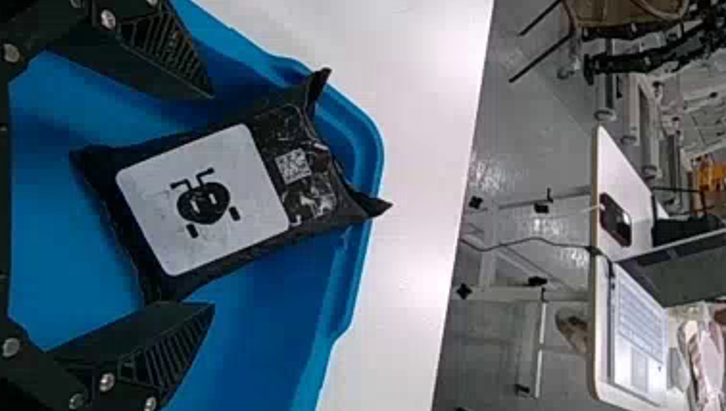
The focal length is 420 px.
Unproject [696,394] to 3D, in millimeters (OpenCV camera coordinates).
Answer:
(944, 536, 1192)

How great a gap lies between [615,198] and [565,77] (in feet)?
6.703

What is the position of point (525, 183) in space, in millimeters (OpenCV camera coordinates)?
(853, -118, 2199)

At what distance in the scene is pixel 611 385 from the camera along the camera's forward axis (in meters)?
0.797

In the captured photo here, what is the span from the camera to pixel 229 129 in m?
0.194

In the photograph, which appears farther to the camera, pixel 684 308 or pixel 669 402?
pixel 684 308

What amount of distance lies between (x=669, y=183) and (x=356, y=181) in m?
4.882

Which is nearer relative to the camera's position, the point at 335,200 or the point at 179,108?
the point at 335,200

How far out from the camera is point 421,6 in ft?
1.375

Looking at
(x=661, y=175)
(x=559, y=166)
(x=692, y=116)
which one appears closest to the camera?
(x=559, y=166)

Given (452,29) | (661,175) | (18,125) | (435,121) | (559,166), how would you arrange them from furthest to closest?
(661,175) > (559,166) > (452,29) > (435,121) > (18,125)

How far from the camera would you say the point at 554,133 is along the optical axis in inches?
98.96

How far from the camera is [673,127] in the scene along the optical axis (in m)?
4.183

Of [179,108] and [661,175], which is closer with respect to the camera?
[179,108]

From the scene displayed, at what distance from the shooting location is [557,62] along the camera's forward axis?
2.680 m

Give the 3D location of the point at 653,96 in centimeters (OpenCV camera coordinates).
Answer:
(271.2, -101.6, 386.4)

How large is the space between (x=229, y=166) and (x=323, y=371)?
11.2cm

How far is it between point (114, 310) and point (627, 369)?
3.155 ft

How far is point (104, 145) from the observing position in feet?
0.691

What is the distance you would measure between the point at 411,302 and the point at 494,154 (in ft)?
5.892

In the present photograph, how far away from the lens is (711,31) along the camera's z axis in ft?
8.138

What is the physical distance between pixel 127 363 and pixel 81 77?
15.9 centimetres

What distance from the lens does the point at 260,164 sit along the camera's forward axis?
0.197 meters
